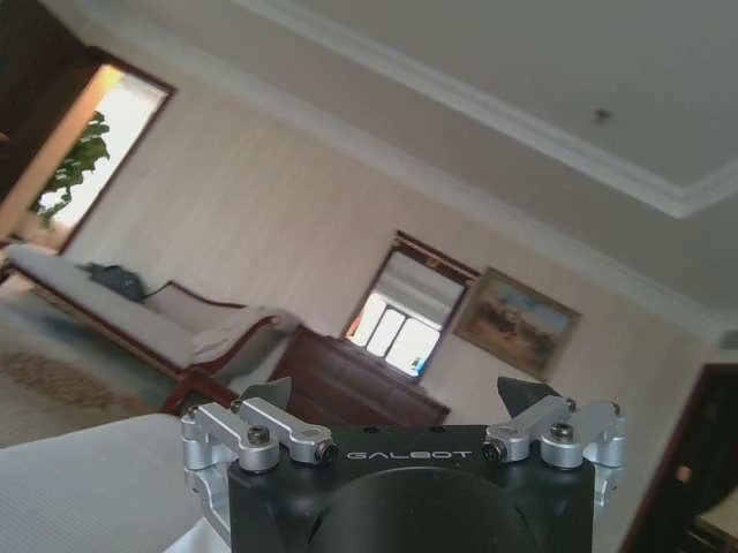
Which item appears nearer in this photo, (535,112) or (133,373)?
(535,112)

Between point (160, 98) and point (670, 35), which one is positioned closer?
point (670, 35)

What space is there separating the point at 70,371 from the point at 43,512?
2079 mm

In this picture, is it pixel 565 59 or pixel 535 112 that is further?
pixel 535 112

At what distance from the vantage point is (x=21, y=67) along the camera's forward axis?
141.18 inches

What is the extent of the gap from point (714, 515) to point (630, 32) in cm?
220.8

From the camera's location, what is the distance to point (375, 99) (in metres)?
3.14

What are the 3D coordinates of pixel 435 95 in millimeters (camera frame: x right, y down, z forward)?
(385, -1142, 2763)

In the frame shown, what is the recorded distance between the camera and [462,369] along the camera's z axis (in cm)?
347.9

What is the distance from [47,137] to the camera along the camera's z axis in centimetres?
390.8

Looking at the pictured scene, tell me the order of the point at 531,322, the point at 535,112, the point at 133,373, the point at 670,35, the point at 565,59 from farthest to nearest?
the point at 531,322 → the point at 133,373 → the point at 535,112 → the point at 565,59 → the point at 670,35

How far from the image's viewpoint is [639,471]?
330.2 centimetres

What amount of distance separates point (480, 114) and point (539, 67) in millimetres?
488

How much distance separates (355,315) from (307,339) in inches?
21.50

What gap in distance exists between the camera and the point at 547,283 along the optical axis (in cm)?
357.5

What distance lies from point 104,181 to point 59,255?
0.71m

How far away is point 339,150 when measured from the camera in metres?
3.82

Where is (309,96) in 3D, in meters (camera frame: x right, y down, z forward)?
(-0.495, -1.481, 3.604)

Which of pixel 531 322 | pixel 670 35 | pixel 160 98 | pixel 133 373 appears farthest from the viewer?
pixel 160 98

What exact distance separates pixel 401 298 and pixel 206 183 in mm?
1883

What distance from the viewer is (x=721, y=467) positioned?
299.6 cm

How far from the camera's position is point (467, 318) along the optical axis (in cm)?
353.4

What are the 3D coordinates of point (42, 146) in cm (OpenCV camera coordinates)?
(-285.0, -117.3, 389.4)
